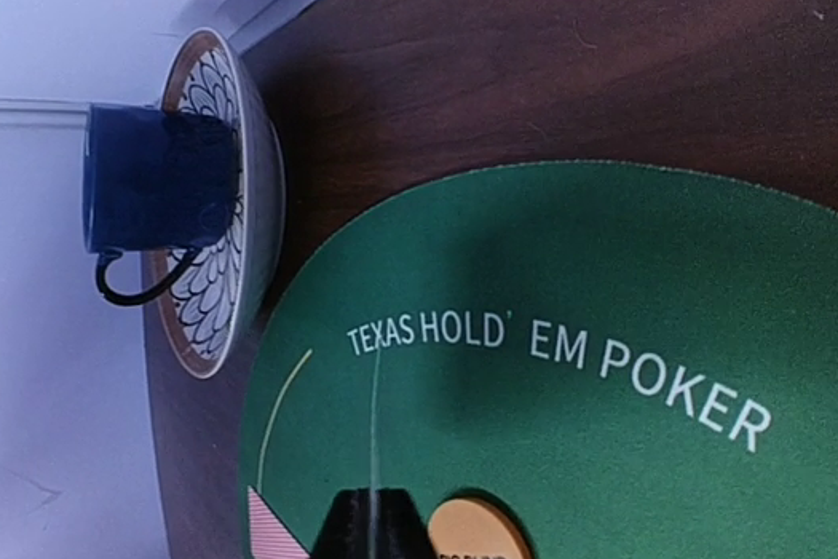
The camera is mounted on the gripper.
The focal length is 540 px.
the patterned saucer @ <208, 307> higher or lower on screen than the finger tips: higher
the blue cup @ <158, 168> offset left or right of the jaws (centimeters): left 11
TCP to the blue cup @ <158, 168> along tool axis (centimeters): 20
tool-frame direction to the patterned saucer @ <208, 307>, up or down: down
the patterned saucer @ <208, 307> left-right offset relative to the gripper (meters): left 0.11
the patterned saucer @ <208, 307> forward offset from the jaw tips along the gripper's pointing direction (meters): 0.23
